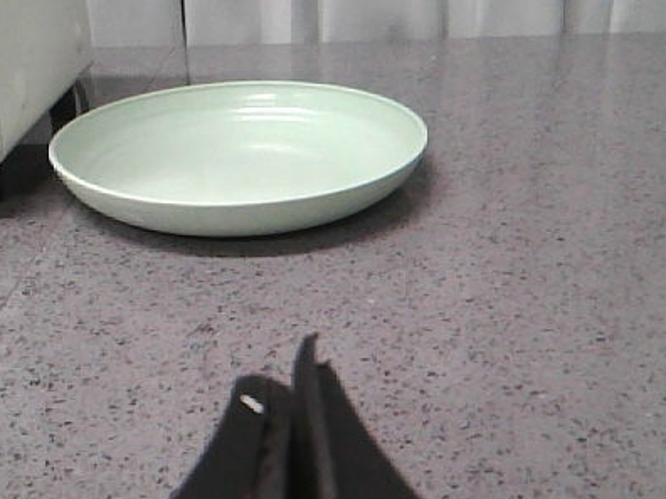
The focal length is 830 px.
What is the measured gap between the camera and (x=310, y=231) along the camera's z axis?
388 millimetres

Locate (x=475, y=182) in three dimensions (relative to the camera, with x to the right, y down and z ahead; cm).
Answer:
(7.4, -3.6, 44.2)

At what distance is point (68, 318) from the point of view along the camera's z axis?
1.047 feet

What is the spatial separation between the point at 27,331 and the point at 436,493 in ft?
0.543

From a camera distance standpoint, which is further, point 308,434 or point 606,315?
point 606,315

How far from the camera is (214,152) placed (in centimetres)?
47.0

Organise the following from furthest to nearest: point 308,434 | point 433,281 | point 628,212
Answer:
1. point 628,212
2. point 433,281
3. point 308,434

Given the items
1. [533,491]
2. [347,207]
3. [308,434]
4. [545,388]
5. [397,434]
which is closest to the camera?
[308,434]

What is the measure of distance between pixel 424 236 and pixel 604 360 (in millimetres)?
110

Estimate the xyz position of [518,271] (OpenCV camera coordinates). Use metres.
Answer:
(0.077, 0.009, 0.354)

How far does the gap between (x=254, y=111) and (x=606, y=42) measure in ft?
1.210

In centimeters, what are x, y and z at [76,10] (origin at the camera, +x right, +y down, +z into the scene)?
(-16.5, -15.3, 51.7)

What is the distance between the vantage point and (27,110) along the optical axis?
0.423 meters

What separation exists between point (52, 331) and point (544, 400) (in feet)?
0.584

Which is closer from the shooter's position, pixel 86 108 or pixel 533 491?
pixel 533 491

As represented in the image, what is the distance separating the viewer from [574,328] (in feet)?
1.034

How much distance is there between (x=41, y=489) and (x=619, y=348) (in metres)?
0.198

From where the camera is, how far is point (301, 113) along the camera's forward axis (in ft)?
1.654

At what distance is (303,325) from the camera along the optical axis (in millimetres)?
315

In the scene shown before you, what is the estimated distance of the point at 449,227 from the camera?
39.2 centimetres

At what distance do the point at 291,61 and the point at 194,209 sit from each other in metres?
0.369

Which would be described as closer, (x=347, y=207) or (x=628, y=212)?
(x=347, y=207)

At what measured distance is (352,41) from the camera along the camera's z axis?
0.747 meters
